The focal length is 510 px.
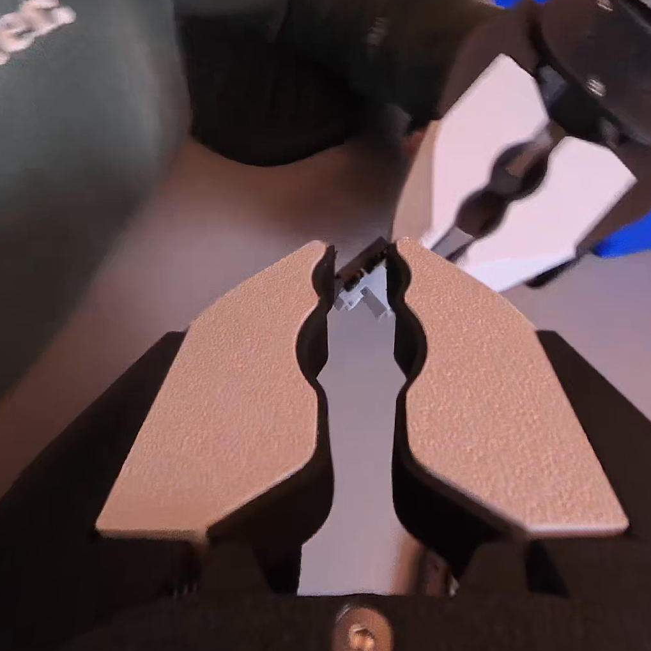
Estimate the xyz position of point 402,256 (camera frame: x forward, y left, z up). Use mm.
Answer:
(116, -18, 17)

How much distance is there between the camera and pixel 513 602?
54 mm

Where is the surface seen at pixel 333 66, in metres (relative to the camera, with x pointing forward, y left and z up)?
(0.373, -0.008, 0.200)

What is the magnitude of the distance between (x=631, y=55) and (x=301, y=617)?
0.215 metres

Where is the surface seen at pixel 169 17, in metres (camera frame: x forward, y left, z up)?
(0.273, 0.084, 0.171)

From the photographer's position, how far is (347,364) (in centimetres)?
25.7

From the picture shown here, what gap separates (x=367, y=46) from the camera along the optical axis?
1.076ft

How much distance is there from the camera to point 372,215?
323mm

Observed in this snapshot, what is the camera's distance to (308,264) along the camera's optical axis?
0.376 ft

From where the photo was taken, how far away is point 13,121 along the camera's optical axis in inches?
7.27

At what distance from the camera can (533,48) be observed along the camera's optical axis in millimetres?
174

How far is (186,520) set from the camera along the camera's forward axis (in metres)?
0.068

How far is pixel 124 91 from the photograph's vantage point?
23.1 centimetres
